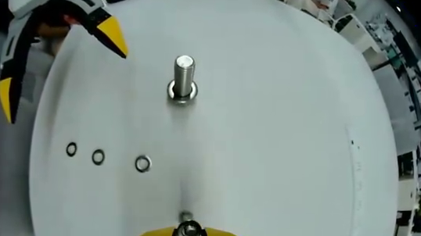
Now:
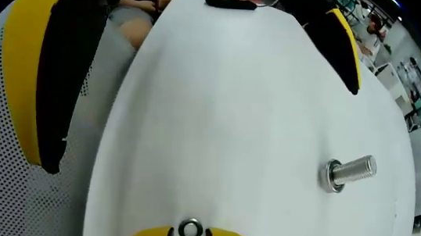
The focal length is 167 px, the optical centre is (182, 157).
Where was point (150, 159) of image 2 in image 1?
[54, 118]
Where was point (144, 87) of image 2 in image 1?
[54, 81]
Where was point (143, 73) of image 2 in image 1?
[54, 73]
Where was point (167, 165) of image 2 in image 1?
[61, 118]
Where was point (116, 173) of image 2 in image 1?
[41, 131]
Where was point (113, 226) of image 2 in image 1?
[40, 160]
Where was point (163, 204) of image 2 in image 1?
[60, 139]
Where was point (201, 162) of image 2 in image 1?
[76, 111]
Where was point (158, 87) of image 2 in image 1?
[60, 78]
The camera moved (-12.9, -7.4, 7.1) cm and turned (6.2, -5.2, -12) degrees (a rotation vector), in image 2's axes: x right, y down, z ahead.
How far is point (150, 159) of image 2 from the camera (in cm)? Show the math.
Match in image 1: (54, 118)
Lens distortion: too large to triangulate
Depth by eye: about 13.7 cm
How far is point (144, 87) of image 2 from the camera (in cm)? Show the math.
Match in image 1: (54, 81)
Lens distortion: too large to triangulate
Depth by eye: about 15.7 cm
